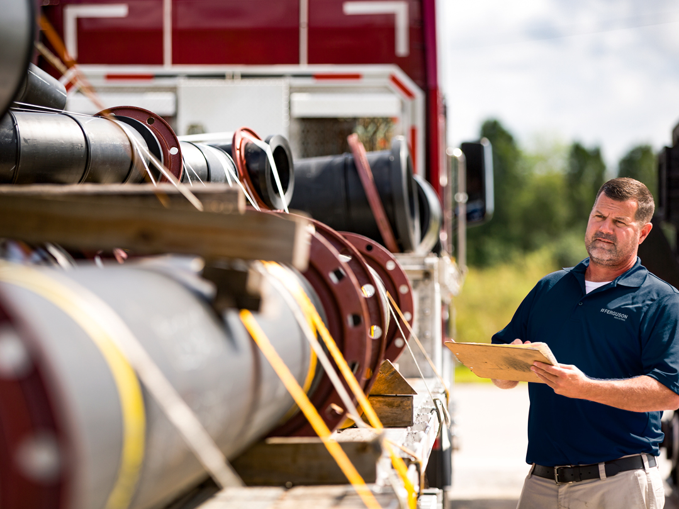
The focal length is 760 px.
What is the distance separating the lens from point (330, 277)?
2.07 m

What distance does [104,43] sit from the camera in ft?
18.6

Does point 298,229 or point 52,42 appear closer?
point 298,229

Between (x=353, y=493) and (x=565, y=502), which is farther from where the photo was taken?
(x=565, y=502)

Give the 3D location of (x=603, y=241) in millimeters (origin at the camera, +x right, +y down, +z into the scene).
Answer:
(1011, -51, 2933)

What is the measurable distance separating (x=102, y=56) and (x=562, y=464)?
4452mm

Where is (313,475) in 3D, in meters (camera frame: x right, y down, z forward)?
(-0.06, 0.51, 1.76)

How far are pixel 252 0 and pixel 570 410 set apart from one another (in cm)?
398

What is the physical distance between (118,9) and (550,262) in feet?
102

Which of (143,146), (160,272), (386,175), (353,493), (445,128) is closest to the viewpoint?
(160,272)

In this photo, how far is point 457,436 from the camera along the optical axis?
5.64m

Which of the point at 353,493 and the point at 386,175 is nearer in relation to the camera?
the point at 353,493

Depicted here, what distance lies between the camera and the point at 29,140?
2.11 metres

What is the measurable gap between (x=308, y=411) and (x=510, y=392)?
1180 centimetres

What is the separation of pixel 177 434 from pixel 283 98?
175 inches

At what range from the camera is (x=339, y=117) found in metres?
5.49

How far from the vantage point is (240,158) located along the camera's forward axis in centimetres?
333

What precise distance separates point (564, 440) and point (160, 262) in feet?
6.32

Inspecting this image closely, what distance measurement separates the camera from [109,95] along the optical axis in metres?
5.59

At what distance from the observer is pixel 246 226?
4.69 ft

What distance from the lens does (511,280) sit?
968 inches

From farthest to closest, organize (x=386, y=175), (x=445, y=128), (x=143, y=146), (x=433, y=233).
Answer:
(x=445, y=128), (x=433, y=233), (x=386, y=175), (x=143, y=146)

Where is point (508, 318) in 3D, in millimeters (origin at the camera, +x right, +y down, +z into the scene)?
(4757, 1792, 21576)
